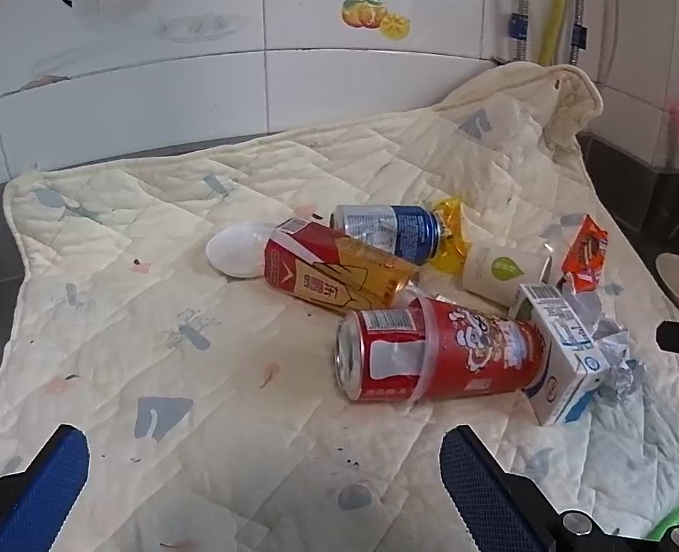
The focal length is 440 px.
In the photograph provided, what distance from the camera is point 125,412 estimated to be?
0.297m

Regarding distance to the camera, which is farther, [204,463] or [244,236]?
[244,236]

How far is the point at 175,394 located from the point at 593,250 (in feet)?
1.428

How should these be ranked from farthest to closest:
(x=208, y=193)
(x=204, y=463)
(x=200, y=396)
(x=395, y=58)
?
(x=395, y=58)
(x=208, y=193)
(x=200, y=396)
(x=204, y=463)

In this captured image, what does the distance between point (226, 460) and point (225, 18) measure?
0.452 metres

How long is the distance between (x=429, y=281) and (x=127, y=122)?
0.387 meters

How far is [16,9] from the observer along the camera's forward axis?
1.027 feet

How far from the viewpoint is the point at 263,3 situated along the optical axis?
0.436m

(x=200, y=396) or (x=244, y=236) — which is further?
(x=244, y=236)

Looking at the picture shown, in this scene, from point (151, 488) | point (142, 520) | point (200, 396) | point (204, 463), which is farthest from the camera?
point (200, 396)

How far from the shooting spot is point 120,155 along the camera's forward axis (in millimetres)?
460

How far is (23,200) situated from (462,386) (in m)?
0.478

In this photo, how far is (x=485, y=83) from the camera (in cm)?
55.6

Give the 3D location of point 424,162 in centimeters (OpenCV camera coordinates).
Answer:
(11.5, -14.8, 56.2)

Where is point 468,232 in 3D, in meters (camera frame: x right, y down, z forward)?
(0.166, -0.057, 0.547)

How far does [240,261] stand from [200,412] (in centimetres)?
20.4

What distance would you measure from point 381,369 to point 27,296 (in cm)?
39.2

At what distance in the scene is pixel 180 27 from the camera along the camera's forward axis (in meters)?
0.413

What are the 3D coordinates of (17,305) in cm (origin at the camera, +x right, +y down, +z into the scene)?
(-35.0, 2.8, 38.8)

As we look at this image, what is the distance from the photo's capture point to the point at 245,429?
0.300 meters

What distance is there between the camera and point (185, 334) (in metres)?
0.378

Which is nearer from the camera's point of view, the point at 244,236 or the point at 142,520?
the point at 142,520

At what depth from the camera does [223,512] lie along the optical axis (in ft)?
0.798
